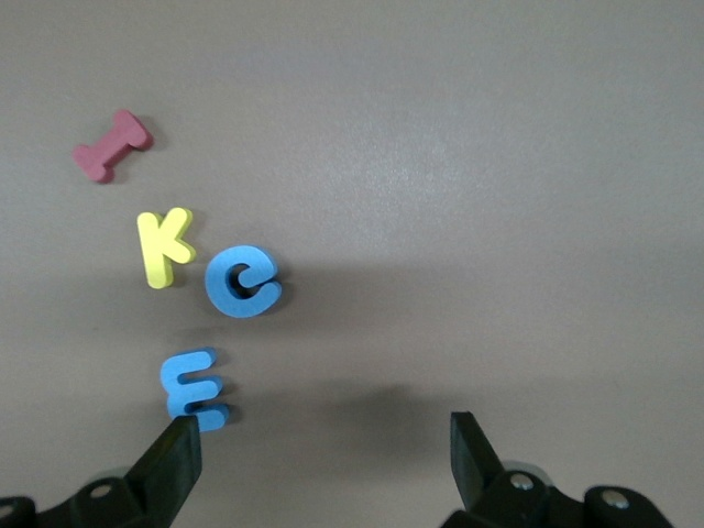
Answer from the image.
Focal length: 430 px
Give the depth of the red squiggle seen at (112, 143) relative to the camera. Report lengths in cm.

The camera is 18.0 centimetres from the red squiggle seen at (112, 143).

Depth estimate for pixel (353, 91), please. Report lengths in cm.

Roughly 18.5 centimetres from the viewpoint.

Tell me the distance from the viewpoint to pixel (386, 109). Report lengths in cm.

It's roughly 18.5 centimetres from the lens.

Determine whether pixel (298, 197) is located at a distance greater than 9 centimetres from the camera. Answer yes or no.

Yes

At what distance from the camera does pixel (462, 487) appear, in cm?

Close to 13.2 centimetres.

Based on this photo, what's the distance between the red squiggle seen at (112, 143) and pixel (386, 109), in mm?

I get 118 millimetres.

